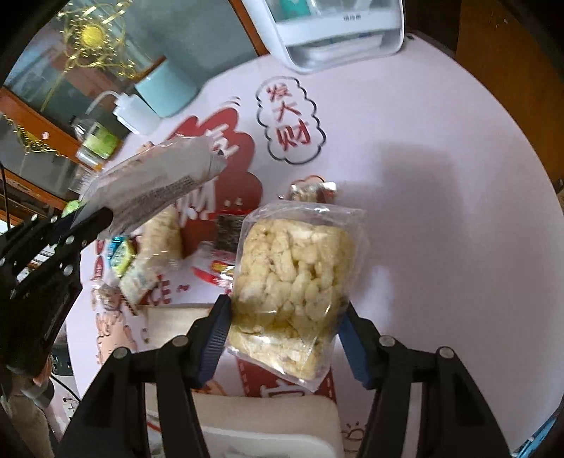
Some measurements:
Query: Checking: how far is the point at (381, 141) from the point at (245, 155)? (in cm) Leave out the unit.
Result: 17.4
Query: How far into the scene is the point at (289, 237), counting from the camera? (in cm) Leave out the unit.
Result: 11.1
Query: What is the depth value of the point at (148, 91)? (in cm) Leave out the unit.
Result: 29.7
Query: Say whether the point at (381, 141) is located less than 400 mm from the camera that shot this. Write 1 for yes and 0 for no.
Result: 1
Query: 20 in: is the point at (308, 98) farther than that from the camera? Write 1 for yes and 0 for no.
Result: 0
